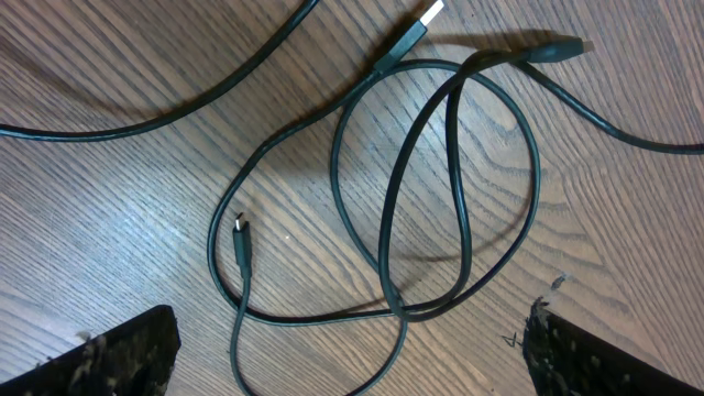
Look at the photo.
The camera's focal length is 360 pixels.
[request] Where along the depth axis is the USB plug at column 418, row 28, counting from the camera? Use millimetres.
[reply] 160
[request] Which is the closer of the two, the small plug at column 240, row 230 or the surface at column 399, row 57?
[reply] surface at column 399, row 57
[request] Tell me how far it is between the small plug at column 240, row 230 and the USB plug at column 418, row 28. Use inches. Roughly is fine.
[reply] 5
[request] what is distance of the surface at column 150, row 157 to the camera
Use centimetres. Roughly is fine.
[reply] 18
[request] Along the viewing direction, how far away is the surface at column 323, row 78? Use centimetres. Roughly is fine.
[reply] 18
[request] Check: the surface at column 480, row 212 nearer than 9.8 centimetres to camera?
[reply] no
